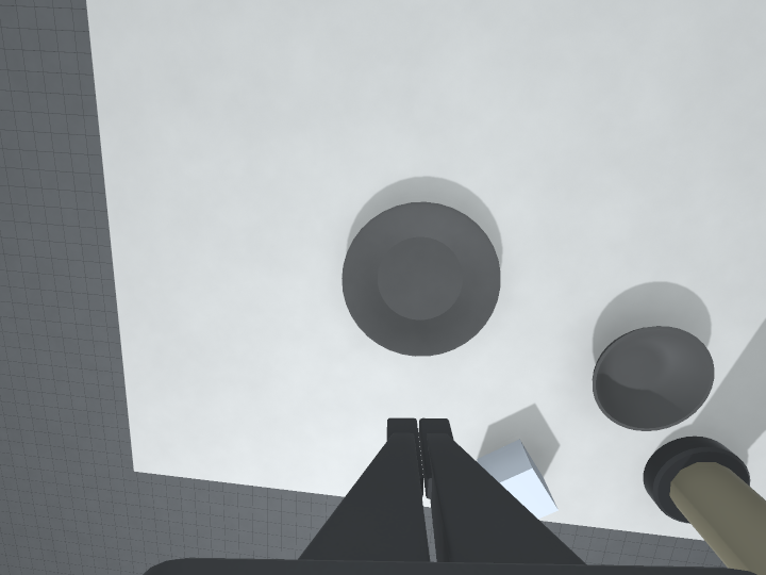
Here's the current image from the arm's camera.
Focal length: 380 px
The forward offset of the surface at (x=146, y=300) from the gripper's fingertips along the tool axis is 26 cm.
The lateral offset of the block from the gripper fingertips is 11 cm to the right.
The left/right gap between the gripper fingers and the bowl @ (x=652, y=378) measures 25 cm to the right.
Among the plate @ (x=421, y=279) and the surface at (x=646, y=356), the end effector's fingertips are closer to the plate @ (x=421, y=279).
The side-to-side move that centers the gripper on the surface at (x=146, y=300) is 26 cm to the left.
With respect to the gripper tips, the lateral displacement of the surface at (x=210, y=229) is 19 cm to the left.
